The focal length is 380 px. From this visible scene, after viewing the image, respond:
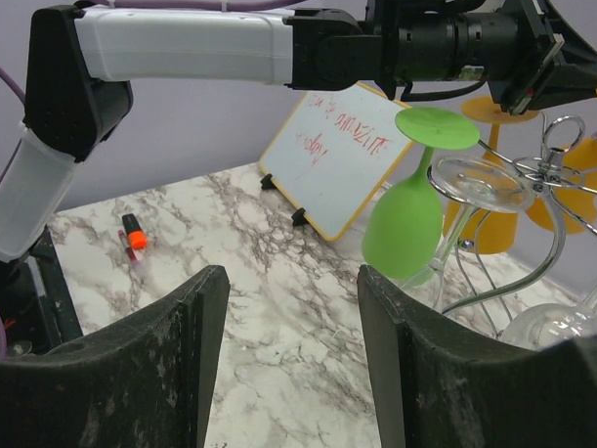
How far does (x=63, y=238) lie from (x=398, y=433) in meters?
0.766

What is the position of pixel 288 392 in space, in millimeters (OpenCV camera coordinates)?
(-12, 213, 483)

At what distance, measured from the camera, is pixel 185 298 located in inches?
4.14

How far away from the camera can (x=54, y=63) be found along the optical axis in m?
0.318

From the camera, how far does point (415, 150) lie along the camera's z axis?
2.798 feet

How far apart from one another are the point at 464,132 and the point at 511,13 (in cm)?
10.4

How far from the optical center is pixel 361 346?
54.7 cm

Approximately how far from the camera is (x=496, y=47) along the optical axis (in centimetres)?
30.6

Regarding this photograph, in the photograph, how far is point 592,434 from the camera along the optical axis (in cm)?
3.1

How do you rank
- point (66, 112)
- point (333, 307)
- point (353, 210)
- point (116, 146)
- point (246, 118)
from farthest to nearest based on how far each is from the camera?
1. point (246, 118)
2. point (116, 146)
3. point (353, 210)
4. point (333, 307)
5. point (66, 112)

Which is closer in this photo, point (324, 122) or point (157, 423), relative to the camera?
point (157, 423)

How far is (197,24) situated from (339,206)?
1.471 ft

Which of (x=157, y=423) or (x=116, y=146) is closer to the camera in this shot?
(x=157, y=423)

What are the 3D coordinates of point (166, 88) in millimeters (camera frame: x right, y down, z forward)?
(-282, -290, 821)

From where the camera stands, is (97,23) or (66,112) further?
(66,112)

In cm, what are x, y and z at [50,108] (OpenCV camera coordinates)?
(-22.1, -10.3, 34.1)

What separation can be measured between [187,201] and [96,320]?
0.331 metres

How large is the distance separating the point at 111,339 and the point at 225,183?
838mm

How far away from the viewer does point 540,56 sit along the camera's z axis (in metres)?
0.294

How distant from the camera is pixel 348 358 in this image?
0.531m

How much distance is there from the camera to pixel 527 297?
0.649 m

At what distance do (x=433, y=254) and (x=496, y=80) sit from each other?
0.589 feet

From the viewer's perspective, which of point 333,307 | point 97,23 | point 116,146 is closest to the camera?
point 97,23
